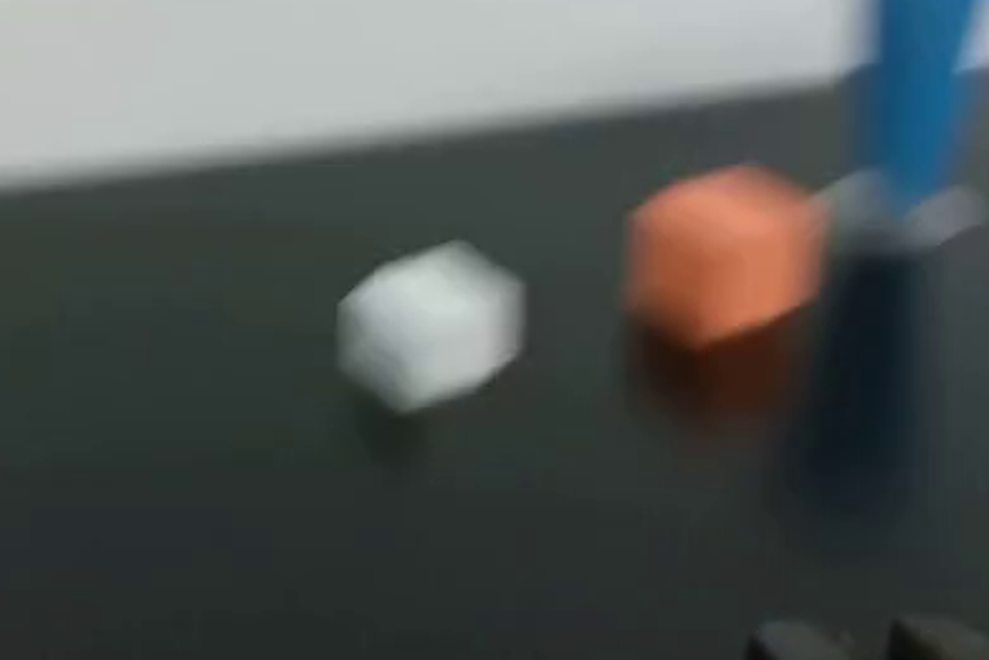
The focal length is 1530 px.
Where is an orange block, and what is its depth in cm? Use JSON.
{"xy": [724, 249], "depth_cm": 48.5}
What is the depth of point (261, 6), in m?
0.623
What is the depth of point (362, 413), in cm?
46.6
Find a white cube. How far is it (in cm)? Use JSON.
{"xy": [433, 324], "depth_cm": 46.1}
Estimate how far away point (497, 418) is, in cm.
46.3
